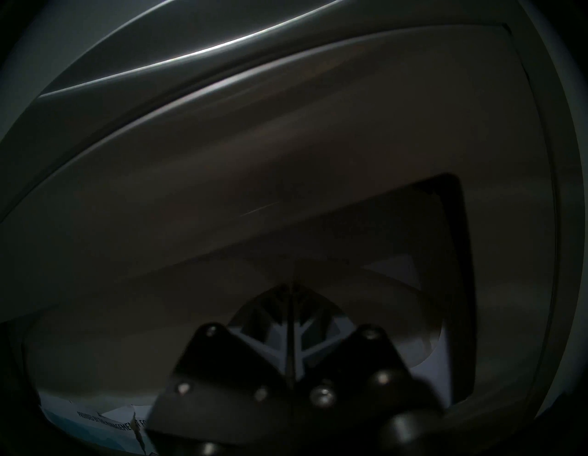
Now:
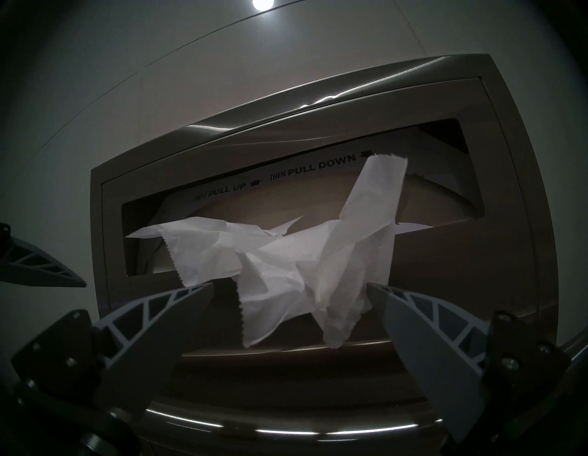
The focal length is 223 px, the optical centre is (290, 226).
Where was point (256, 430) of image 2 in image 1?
out of view
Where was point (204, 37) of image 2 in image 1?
out of view
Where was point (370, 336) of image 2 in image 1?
out of view
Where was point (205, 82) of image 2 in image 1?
out of view
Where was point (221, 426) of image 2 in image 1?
out of view
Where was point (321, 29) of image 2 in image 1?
out of view
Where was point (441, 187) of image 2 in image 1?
[388, 283]
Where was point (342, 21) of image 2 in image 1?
out of view
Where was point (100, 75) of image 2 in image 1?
out of view
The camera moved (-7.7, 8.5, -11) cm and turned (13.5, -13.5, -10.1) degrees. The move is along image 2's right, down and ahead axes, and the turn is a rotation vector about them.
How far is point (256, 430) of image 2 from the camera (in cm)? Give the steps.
In image 1: out of view, so can't triangulate
Depth ≈ 11.0 cm
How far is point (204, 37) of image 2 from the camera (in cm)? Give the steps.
In image 1: out of view, so can't triangulate
Depth ≈ 22.3 cm
